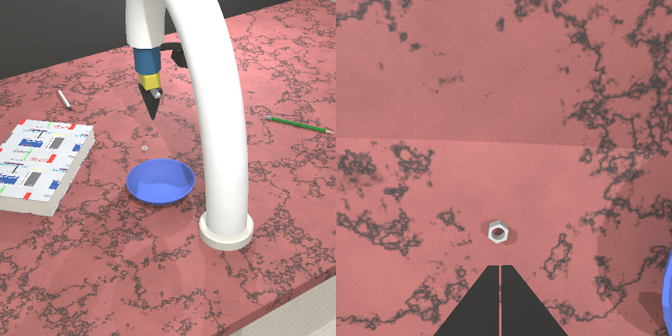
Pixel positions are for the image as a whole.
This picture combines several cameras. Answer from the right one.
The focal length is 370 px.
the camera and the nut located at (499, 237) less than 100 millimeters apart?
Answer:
no
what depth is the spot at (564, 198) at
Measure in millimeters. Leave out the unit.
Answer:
187
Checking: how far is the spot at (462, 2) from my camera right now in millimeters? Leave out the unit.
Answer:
159
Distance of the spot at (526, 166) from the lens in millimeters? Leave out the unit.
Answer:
182
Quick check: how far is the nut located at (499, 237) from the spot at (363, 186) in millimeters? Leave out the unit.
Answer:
72
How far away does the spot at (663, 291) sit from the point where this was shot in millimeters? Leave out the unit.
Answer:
170
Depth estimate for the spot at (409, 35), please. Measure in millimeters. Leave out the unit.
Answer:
162
